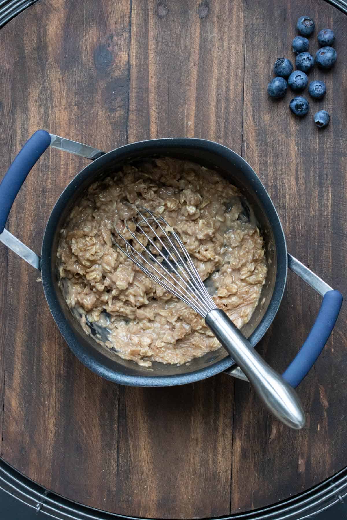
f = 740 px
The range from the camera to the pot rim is 53.0 centimeters.
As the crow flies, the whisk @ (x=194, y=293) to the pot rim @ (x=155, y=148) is 11.1 centimeters.
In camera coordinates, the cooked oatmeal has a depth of 57.2 centimeters.
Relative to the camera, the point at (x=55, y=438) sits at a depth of 58.6 centimeters.
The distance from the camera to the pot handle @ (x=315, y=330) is 49.8 centimeters.
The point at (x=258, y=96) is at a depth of 58.2 centimeters.
